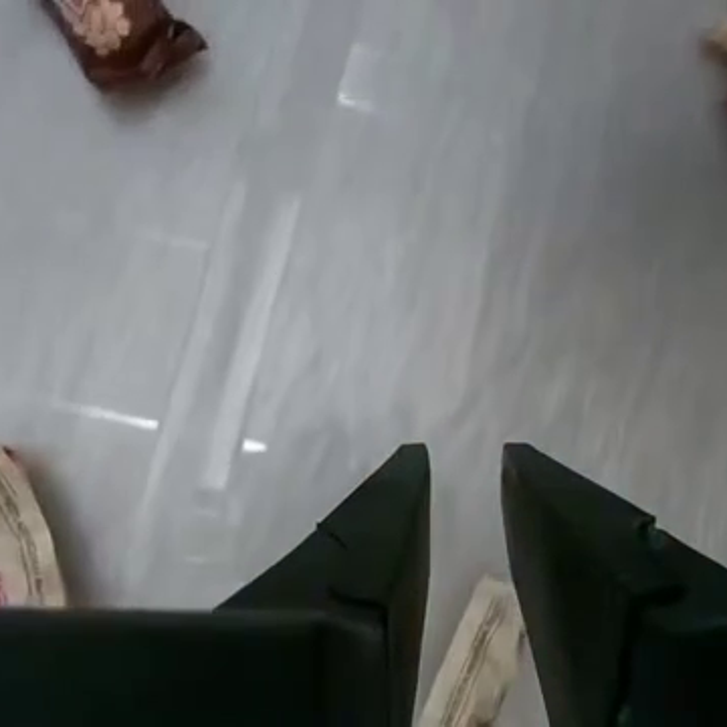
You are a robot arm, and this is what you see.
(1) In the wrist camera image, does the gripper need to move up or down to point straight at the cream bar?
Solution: The gripper should go down.
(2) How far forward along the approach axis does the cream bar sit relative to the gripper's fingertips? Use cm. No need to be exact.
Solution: Something like 7 cm.
